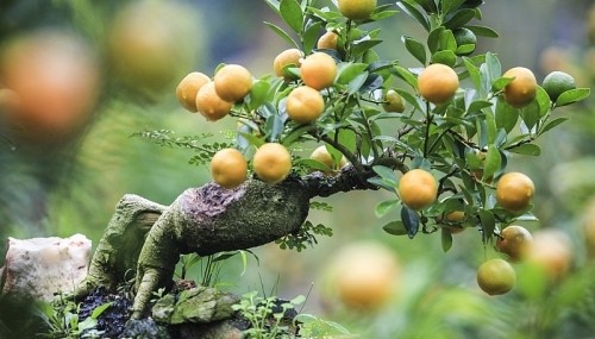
camera-to-moss-covered root at column 215, row 226 minus camera-to-fruit on branch at column 514, row 192? Reply in plain English. Answer: Something like 0.203 m.
distance from camera to the green leaf at column 572, row 96? Reply in plain English. Answer: Its depth is about 1.058 m.
What's the straight distance from the green leaf at column 572, row 96 over to the yellow citrus fruit at column 364, row 275? Reply in plain English. Answer: It comes to 0.562 m.
Is it the spot at column 144, row 289 or the yellow citrus fruit at column 364, row 275 that's closer to the camera? Reply in plain English. Answer: It looks like the yellow citrus fruit at column 364, row 275 is nearer.
